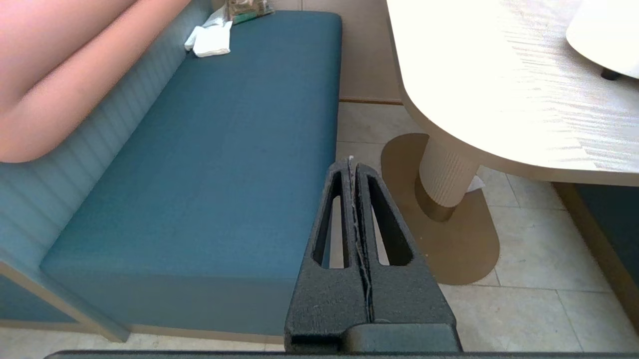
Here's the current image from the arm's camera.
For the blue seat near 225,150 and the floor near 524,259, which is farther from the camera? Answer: floor
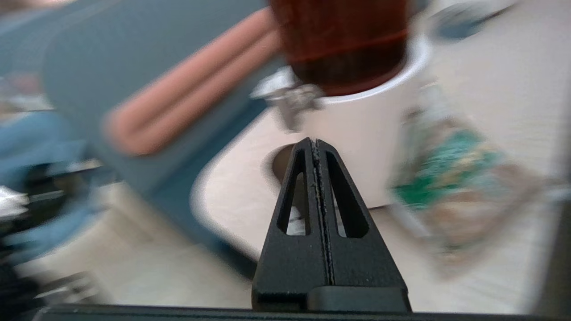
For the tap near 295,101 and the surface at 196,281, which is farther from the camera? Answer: surface at 196,281
